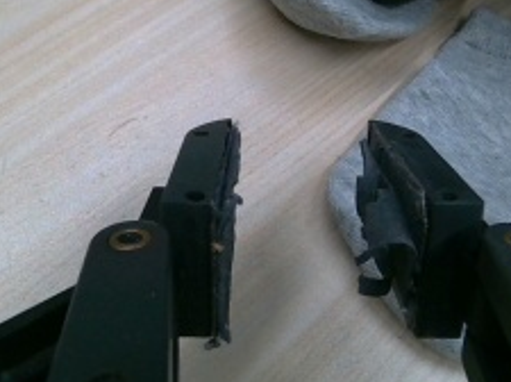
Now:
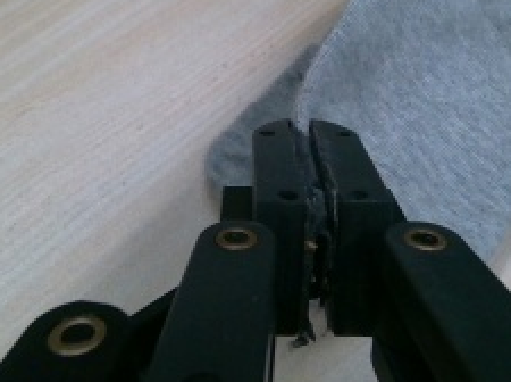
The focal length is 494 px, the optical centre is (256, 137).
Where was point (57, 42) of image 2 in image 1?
[155, 41]
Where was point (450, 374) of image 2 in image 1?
on the gripper
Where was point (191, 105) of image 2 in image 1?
[303, 119]
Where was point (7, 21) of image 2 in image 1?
[101, 16]
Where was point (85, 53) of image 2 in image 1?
[185, 55]
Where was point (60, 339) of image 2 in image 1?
on the gripper
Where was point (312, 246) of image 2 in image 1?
on the gripper
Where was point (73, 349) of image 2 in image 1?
on the gripper
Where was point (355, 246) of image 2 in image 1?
on the gripper
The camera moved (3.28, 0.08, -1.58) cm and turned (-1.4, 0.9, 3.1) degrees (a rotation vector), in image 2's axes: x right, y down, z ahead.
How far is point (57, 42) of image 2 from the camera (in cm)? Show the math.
Same point in image 1: (155, 41)
Lens distortion: small
Corrected for the turn = (155, 41) rotated by (1.4, -0.9, -3.1) degrees = (141, 34)
Shift in x = 141 - 57 = 84 px
Pixels from centre = 141 - 256 = -115 px
Depth = (focal length × move right - pixels from centre × move ahead) / shift = (494 × 3.28 - (-115) × (-1.58)) / 84 = (1620.32 - 181.7) / 84 = 1438.62 / 84 = 17.1 cm
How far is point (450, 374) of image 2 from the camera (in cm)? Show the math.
Same point in image 1: it moves with the camera, so can't triangulate
Depth ≈ 5.3 cm
